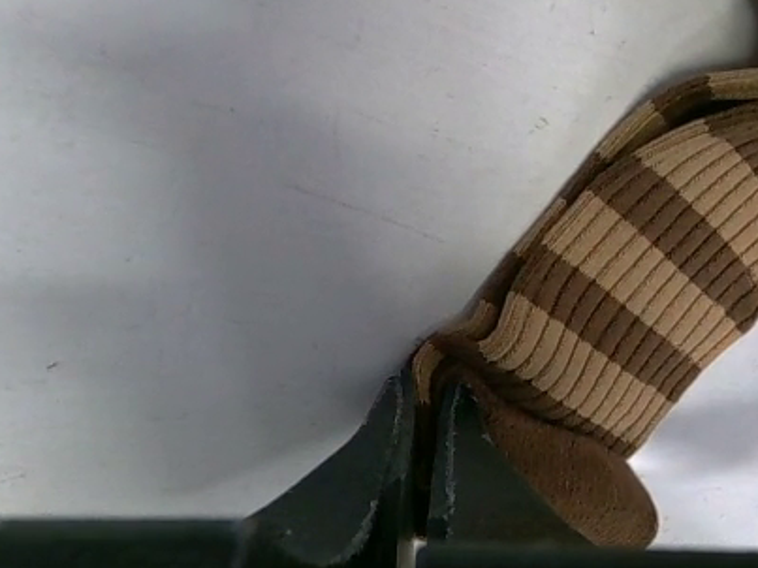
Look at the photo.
Query: What is the depth gap between the gripper fingertips and the sock, along the approach direction only? (in millimetres) Answer in JSON.
Result: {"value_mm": 42}
Query: how far left or right do the fingers have to go to be in line with the sock
(in millimetres) Answer in JSON. Count right as positive.
Result: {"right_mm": 65}
